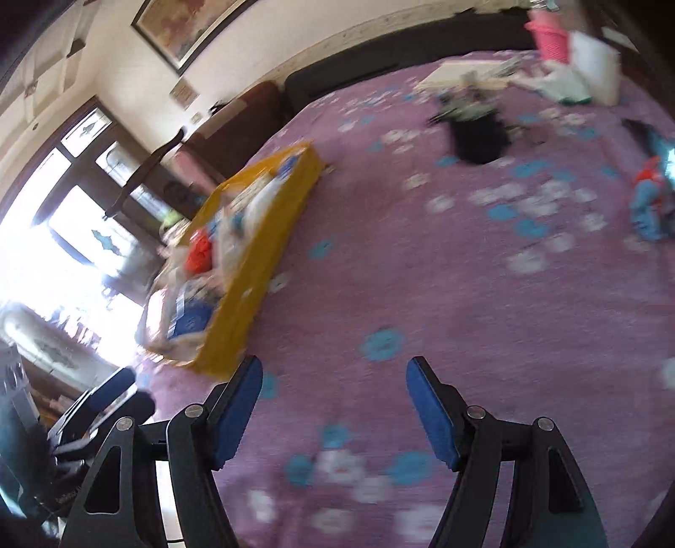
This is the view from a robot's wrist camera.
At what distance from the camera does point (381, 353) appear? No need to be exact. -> Approx. 15 cm
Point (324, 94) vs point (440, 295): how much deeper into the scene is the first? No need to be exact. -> Approx. 113 cm
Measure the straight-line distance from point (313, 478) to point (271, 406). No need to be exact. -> Approx. 6 cm
